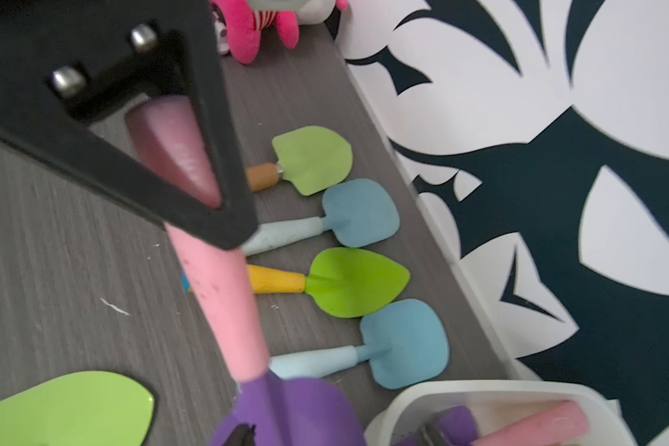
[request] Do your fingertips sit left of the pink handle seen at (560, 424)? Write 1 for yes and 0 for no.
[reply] 1
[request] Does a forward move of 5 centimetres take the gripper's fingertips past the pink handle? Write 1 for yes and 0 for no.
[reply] 0
